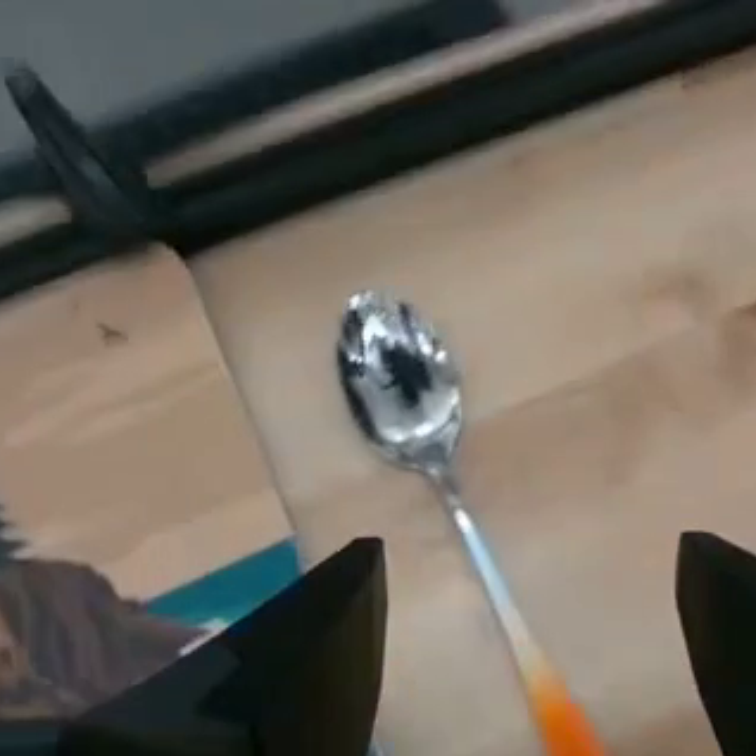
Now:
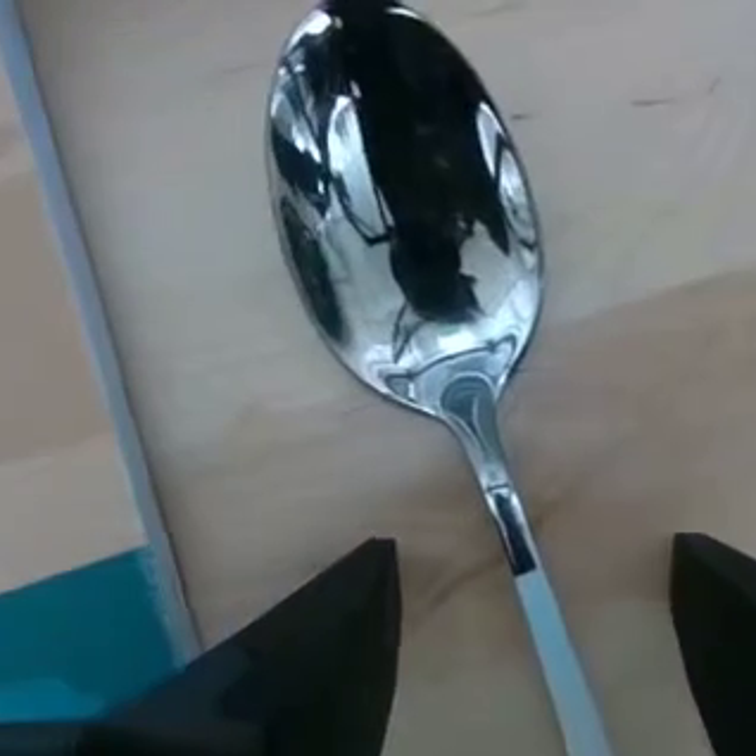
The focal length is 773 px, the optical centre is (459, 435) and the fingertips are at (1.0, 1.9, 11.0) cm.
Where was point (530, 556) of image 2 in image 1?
[472, 534]
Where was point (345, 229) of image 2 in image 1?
[372, 384]
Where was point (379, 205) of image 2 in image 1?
[385, 372]
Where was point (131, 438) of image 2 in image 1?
[276, 495]
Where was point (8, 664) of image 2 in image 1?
[231, 597]
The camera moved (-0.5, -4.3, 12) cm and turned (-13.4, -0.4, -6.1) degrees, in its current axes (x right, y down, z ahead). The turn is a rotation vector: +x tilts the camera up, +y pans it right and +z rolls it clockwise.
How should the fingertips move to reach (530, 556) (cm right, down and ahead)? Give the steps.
Same point in image 1: (472, 534)
Lens distortion: small
Corrected for the turn = (472, 534) rotated by (13.4, 0.4, 6.1) degrees = (476, 354)
Shift in y = 354 − 556 = -202 px
Pixels from centre = 354 − 435 = -81 px
Depth = (focal length × move down − pixels from centre × move ahead) ÷ shift = (773 × (-4.3) − (-81) × 12) ÷ (-202) = (-3323.9 − (-972)) ÷ (-202) = -2351.9 ÷ (-202) = 11.6 cm
Right of the camera = (x − centre x) × depth ÷ focal length = (530 − 459) × 11.6 ÷ 773 = 1.1 cm
Down from the camera = (y − centre y) × depth ÷ focal length = (556 − 435) × 11.6 ÷ 773 = 1.8 cm
Offset = (right, down, depth) − fingertips = (1.1, 1.8, 11.6) − (1.0, 1.9, 11.0) = (0.1, -0.1, 0.6) cm
If I closed now, would that point be between the fingertips? maybe
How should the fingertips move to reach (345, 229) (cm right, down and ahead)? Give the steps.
Same point in image 1: (372, 384)
Lens distortion: small
Corrected for the turn = (372, 384) rotated by (13.4, 0.4, 6.1) degrees = (390, 187)
Shift in x = 390 − 345 = 45 px
Pixels from centre = 390 − 459 = -69 px
Depth = (focal length × move right − pixels from centre × move ahead) ÷ shift = (773 × (-0.5) − (-69) × 12) ÷ 45 = (-386.5 − (-828)) ÷ 45 = 441.5 ÷ 45 = 9.8 cm
Right of the camera = (x − centre x) × depth ÷ focal length = (345 − 459) × 9.8 ÷ 773 = -1.4 cm
Down from the camera = (y − centre y) × depth ÷ focal length = (229 − 435) × 9.8 ÷ 773 = -2.6 cm
Offset = (right, down, depth) − fingertips = (-1.4, -2.6, 9.8) − (1.0, 1.9, 11.0) = (-2.4, -4.5, -1.2) cm
If I closed now, would that point be between the fingertips? no
